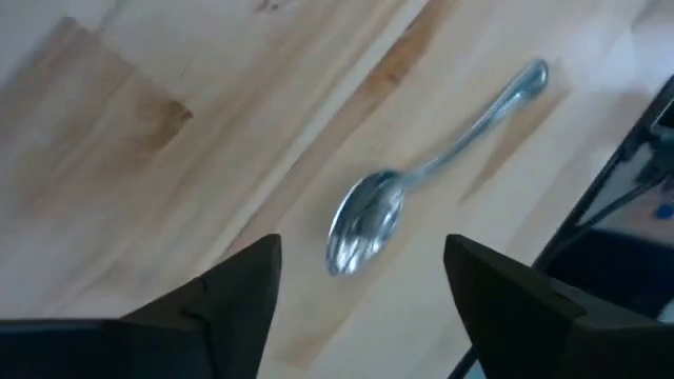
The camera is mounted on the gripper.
(1) What is the fingertip distance to the silver spoon seen at (371,206)?
Solution: About 6.7 cm from the silver spoon seen at (371,206).
